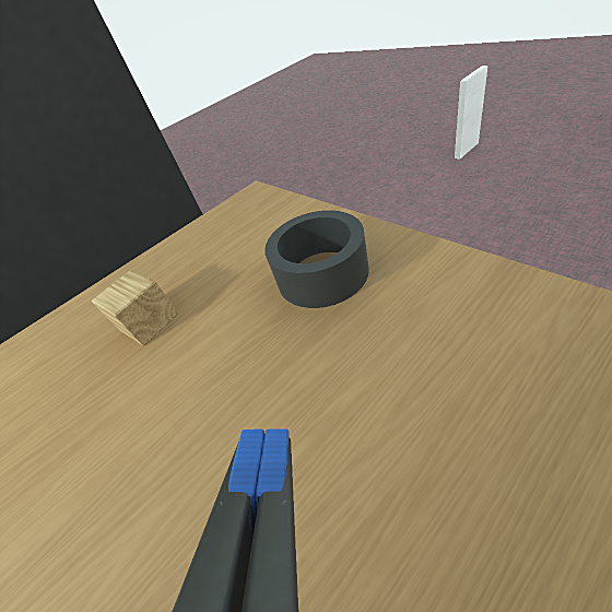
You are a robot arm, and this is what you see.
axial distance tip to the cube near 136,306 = 26cm
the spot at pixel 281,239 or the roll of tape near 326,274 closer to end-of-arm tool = the roll of tape near 326,274
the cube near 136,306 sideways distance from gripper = left by 16cm
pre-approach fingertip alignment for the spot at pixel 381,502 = right by 6cm; down by 12cm
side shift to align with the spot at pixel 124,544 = left by 11cm
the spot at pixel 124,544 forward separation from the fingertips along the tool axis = 10cm
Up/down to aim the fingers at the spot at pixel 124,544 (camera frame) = down
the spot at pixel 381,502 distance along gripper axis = 10cm
